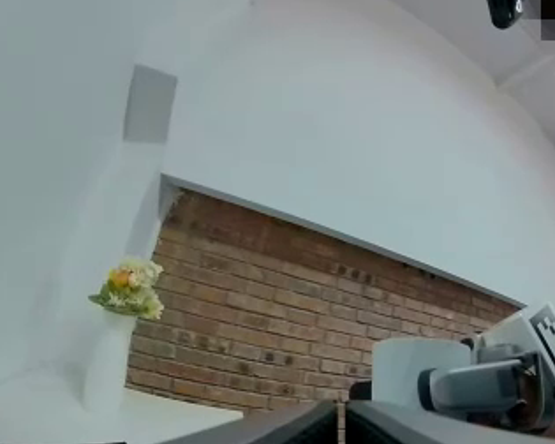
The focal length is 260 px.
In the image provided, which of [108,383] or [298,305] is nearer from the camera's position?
[108,383]

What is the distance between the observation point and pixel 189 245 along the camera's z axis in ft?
3.231

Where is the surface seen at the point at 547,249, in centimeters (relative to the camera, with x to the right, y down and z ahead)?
(182.6, 9.7, 124.6)

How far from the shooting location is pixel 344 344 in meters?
0.976

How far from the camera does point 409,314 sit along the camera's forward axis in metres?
1.066

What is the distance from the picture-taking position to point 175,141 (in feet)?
3.070

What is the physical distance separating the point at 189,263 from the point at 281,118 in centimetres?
63.4

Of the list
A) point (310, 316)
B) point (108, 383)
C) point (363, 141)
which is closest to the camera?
point (108, 383)

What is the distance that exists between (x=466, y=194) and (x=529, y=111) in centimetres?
141.8

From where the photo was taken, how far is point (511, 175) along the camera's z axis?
1.311m

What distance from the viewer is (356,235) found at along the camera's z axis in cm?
97.4

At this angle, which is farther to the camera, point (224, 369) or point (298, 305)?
point (298, 305)

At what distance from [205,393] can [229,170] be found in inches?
31.00

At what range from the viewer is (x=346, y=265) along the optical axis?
1075 millimetres

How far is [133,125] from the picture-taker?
831mm

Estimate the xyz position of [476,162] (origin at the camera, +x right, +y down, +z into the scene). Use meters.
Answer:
(1.082, -0.385, 1.241)

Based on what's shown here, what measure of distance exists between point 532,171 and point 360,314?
1.730m

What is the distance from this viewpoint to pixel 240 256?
100.5 centimetres

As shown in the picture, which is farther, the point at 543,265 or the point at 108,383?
the point at 543,265

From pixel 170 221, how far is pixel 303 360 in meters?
0.725

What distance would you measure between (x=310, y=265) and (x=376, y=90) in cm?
88.6

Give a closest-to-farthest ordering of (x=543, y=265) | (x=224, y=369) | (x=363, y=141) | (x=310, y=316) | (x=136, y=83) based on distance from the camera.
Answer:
1. (x=136, y=83)
2. (x=224, y=369)
3. (x=310, y=316)
4. (x=363, y=141)
5. (x=543, y=265)

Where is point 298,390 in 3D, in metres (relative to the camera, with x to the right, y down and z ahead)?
(0.057, 0.640, 0.892)
